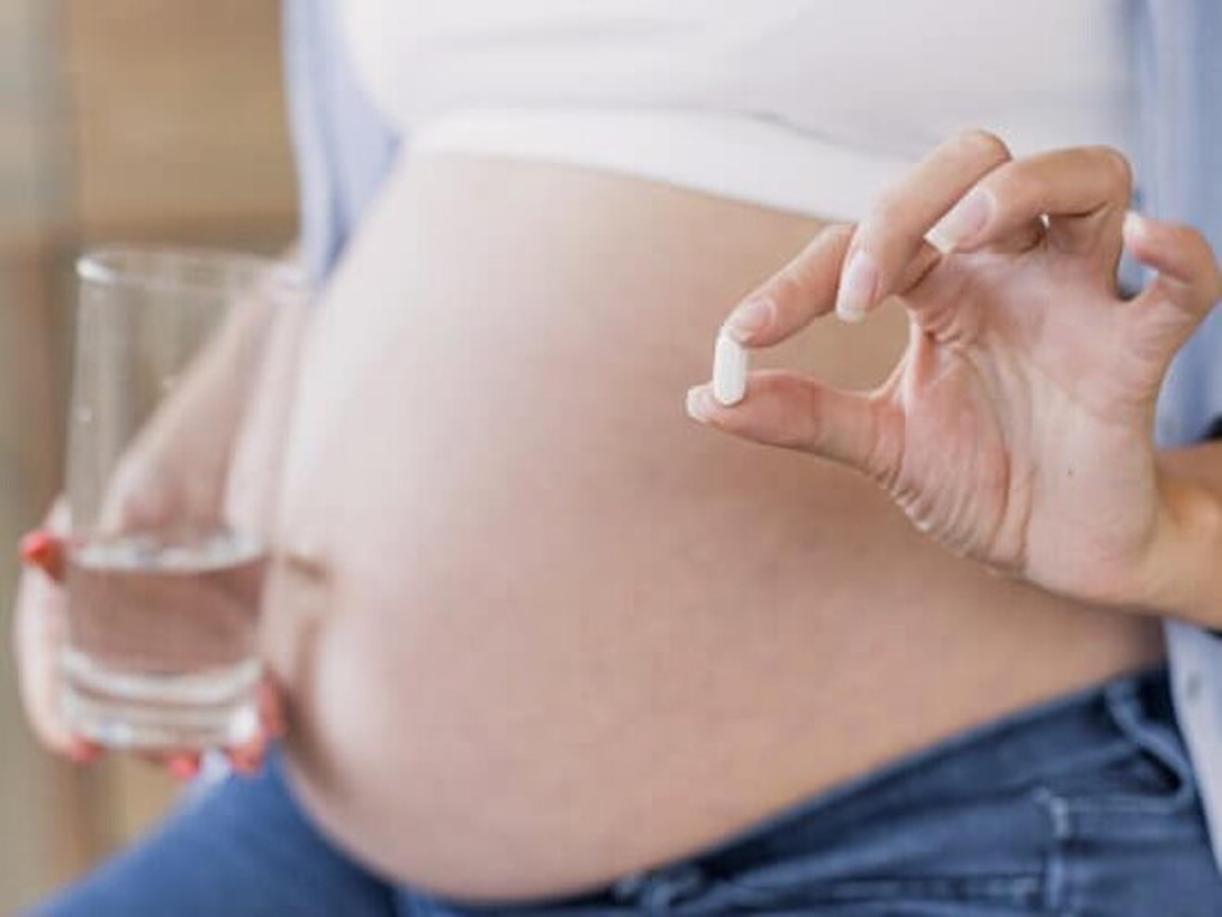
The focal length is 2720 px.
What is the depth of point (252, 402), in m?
0.876
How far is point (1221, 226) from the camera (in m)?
0.740
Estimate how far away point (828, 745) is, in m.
0.779
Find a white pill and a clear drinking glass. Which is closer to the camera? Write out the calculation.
White pill: pixel (728, 369), depth ≈ 64.1 cm
Clear drinking glass: pixel (173, 491), depth ≈ 89.0 cm
Depths: 64.1 < 89.0
Answer: white pill
